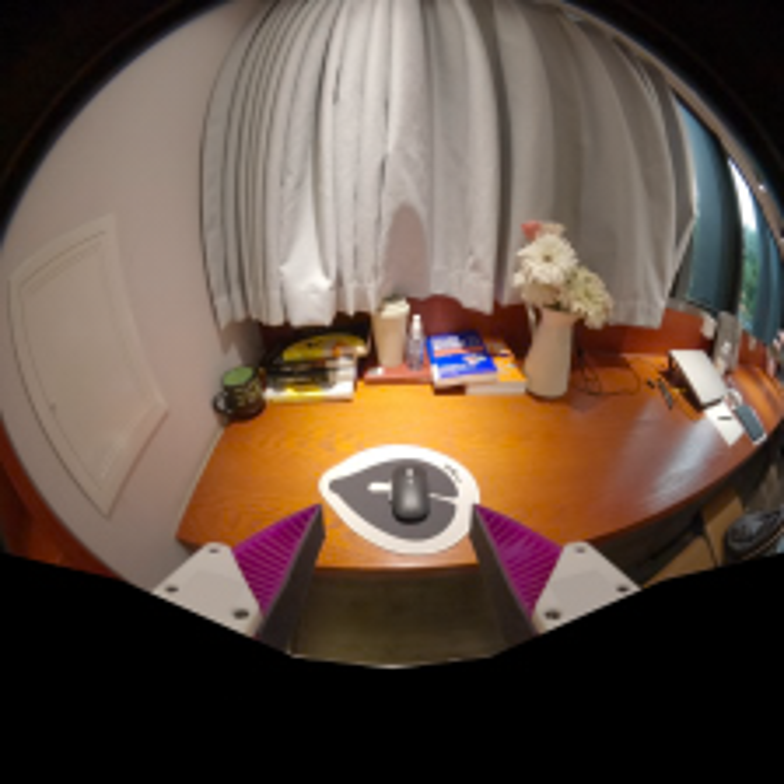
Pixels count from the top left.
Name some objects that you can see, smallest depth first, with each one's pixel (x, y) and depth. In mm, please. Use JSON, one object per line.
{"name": "black computer mouse", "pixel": [411, 502], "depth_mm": 434}
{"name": "white flower", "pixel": [547, 260], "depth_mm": 482}
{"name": "white flower", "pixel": [586, 295], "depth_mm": 487}
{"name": "white and gray mouse pad", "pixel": [358, 488], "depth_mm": 493}
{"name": "white flower", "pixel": [537, 295], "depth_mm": 542}
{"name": "dark green mug", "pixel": [239, 397], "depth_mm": 603}
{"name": "white vase", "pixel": [547, 365], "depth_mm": 640}
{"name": "beige cup", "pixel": [390, 320], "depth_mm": 676}
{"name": "clear plastic bottle", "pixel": [414, 351], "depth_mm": 708}
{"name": "blue book", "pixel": [456, 358], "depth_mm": 728}

